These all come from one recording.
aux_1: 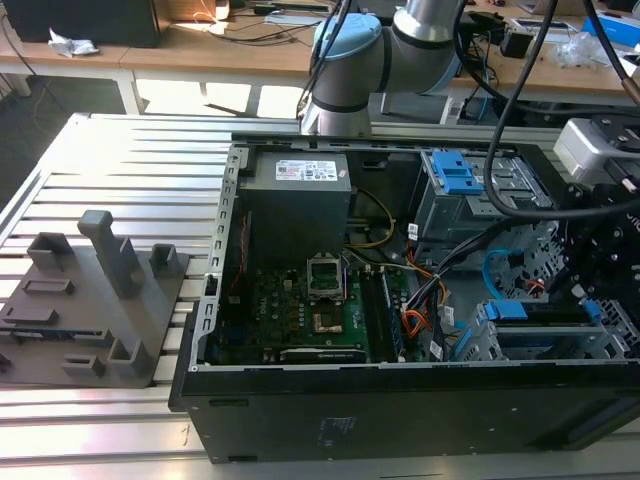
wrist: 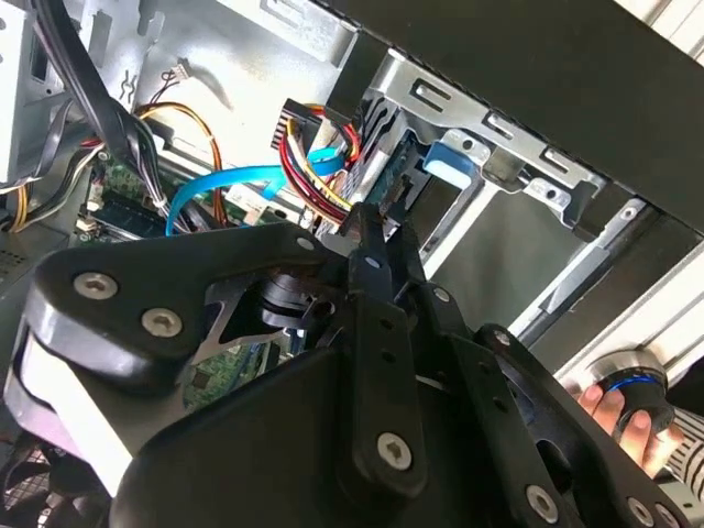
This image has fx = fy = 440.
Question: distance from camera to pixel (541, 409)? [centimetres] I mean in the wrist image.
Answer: 10.2

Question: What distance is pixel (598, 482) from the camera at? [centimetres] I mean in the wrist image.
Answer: 8.3

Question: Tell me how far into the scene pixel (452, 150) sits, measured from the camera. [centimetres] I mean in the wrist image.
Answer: 14.6

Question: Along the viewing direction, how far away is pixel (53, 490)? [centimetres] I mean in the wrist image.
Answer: 32.2

